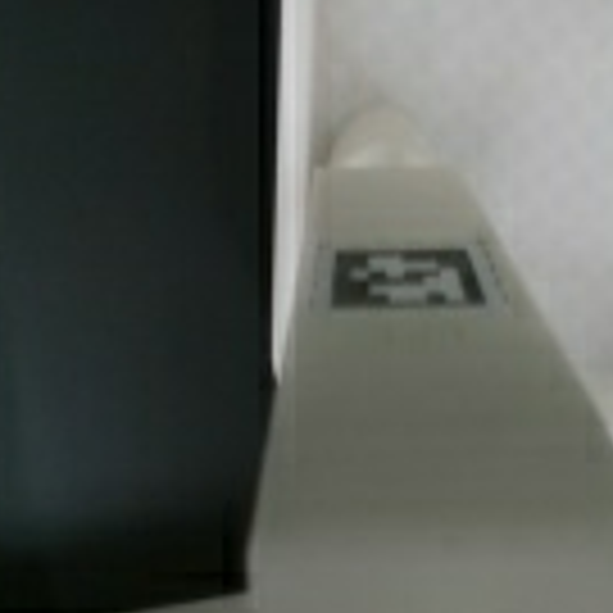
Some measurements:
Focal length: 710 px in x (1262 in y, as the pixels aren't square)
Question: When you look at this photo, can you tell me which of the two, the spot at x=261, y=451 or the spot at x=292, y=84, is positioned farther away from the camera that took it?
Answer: spot at x=261, y=451

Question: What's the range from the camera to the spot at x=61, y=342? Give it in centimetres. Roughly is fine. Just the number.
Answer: 21

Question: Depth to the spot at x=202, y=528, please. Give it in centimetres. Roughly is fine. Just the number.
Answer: 21

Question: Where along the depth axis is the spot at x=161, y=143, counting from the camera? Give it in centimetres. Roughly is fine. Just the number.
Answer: 19

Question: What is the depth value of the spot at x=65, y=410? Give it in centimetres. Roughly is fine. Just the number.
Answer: 21

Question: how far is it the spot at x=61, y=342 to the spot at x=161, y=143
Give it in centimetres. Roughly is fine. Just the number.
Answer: 4

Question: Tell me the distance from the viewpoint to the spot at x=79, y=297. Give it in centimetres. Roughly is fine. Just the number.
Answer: 20

